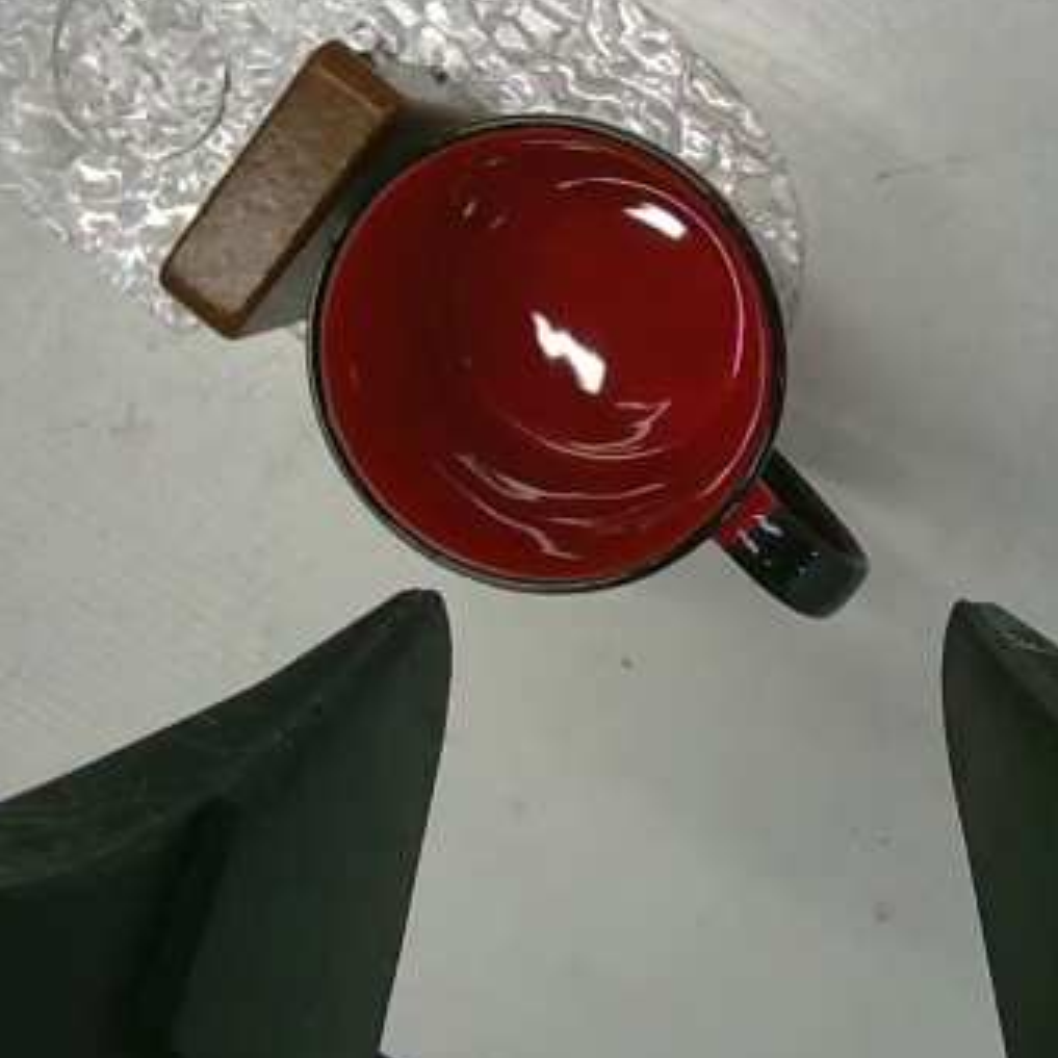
The breadth of the red mug is about 8.7 cm.
In this image, the depth of the red mug is roughly 30.1 cm.
